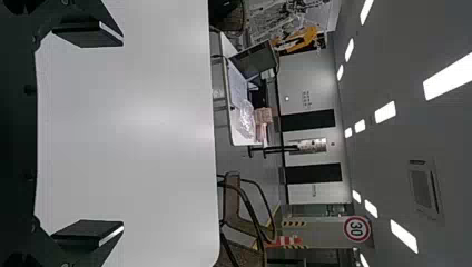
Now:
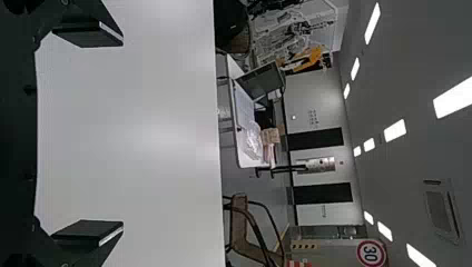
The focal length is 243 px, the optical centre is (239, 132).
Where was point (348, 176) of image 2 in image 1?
[339, 157]
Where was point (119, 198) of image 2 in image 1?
[123, 163]
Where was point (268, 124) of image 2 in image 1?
[261, 104]
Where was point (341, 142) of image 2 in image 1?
[332, 124]
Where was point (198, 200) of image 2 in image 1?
[194, 171]
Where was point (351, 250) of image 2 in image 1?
[338, 226]
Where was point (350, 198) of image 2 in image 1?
[339, 178]
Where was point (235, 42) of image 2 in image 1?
[228, 20]
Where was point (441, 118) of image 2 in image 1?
[429, 100]
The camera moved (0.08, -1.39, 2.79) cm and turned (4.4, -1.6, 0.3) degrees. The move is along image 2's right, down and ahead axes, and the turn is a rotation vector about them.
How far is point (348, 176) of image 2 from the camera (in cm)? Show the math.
In image 1: (339, 157)
Lens distortion: small
Corrected for the turn = (339, 157) rotated by (-4.4, 1.6, -0.3) degrees = (348, 176)
Parallax in x = 348 - 348 = 0 px, too small to triangulate
Estimated depth ≈ 862.9 cm
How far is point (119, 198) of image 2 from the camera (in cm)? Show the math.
In image 1: (123, 163)
Lens distortion: small
Corrected for the turn = (123, 163) rotated by (-4.4, 1.6, -0.3) degrees = (130, 182)
Parallax in y = 182 - 198 = -16 px
Pixels from centre = 182 - 132 = 50 px
Depth = (focal length · move down - pixels from centre · move ahead) / parallax = (243 · (-1.39) - 50 · 2.79) / (-16) = (-337.77 - 139.5) / (-16) = -477.27 / (-16) = 29.8 cm
